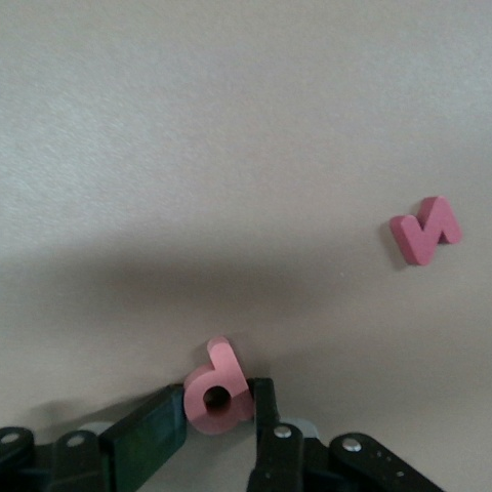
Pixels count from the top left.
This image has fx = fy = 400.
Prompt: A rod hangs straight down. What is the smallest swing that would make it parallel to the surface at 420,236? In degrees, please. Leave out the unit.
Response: 86

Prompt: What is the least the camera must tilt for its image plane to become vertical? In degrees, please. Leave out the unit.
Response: 75

